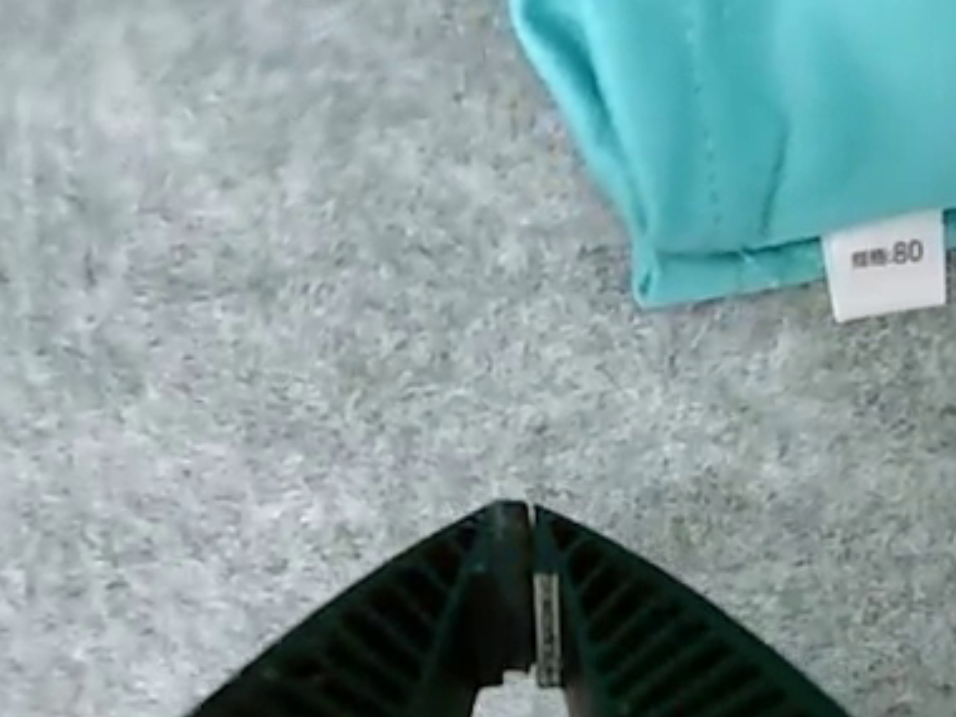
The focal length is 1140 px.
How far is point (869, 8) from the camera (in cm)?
12.5
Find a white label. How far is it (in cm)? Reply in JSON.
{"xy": [891, 262], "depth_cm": 14.9}
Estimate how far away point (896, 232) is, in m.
0.151
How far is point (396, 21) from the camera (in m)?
0.140
